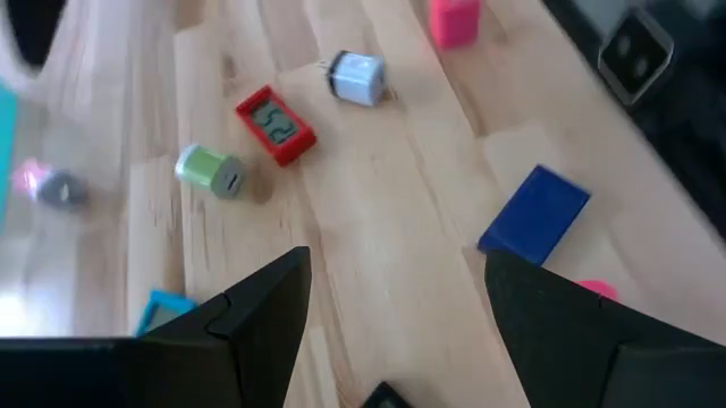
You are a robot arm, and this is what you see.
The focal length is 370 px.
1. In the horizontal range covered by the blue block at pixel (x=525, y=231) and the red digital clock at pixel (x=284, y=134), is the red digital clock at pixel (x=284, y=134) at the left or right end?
left
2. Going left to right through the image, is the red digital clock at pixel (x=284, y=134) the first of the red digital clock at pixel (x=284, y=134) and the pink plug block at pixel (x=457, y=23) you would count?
yes
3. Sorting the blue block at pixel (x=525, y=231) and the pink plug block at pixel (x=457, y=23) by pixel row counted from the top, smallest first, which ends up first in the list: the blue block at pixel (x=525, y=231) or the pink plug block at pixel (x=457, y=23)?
the pink plug block
